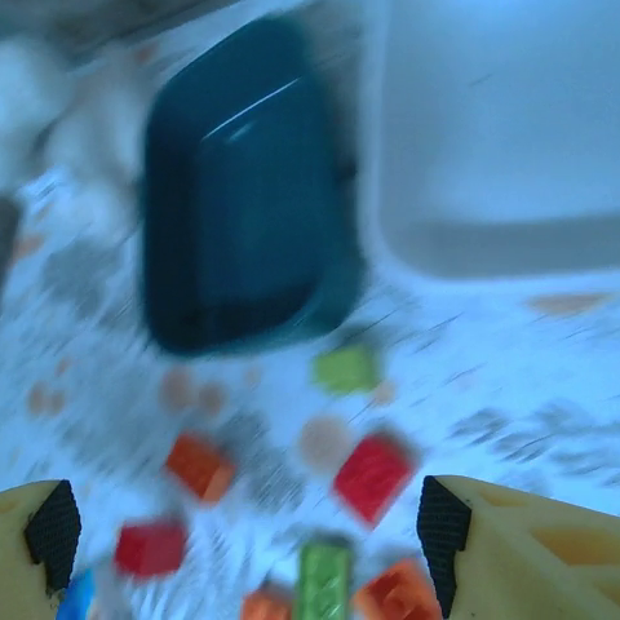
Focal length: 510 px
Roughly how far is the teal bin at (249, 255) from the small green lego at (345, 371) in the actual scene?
14.4 cm
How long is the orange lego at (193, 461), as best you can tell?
5.1 cm
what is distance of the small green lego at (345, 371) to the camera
29.8 cm
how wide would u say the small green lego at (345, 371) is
4.0 cm
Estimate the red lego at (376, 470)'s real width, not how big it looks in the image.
3.3 cm
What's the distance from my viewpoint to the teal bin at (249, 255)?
40.5 cm
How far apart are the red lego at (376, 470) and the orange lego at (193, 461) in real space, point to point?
14.1 cm
